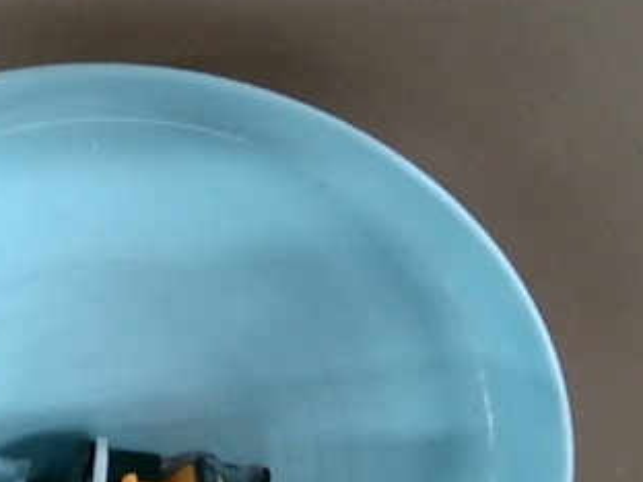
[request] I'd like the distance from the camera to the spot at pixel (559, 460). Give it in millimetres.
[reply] Depth: 166mm.
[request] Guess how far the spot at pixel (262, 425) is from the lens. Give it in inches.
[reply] The camera is 6.8in from the spot at pixel (262, 425).
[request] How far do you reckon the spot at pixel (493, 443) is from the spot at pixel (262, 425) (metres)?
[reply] It comes to 0.049m.
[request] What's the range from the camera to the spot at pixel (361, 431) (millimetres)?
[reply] Roughly 176mm from the viewpoint.
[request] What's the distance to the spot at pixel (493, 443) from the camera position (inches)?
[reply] 6.8in or so.
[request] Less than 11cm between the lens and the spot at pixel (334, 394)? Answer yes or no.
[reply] No.
